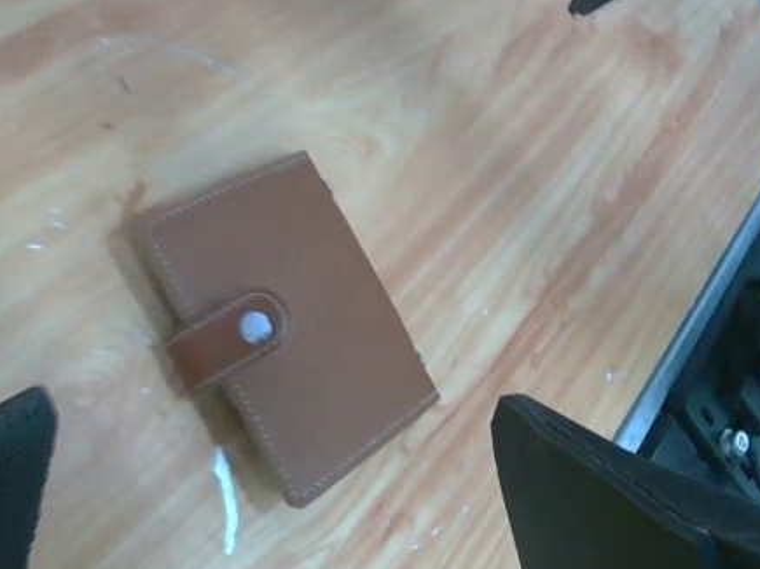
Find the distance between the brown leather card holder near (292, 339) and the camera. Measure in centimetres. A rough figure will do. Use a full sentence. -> Looking through the camera, the brown leather card holder is about 25 cm away.
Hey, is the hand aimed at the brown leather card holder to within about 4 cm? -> Nope.
